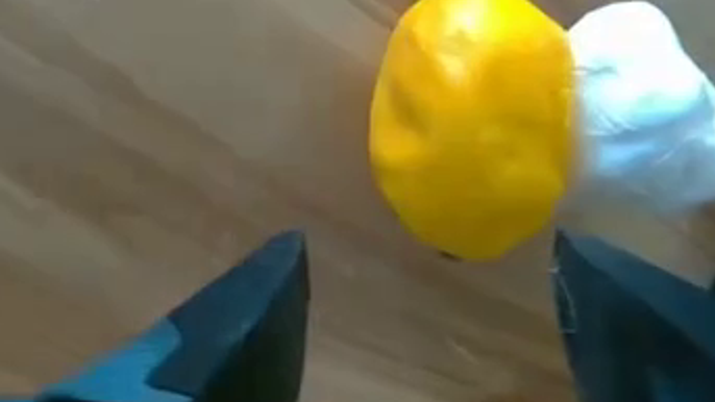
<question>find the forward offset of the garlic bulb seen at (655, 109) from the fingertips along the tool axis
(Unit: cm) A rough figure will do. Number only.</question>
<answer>7</answer>
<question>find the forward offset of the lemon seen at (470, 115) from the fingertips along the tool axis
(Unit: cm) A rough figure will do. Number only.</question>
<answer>6</answer>
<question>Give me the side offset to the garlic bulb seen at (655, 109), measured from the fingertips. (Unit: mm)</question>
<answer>60 to the right</answer>
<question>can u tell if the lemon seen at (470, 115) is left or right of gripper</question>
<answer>right</answer>
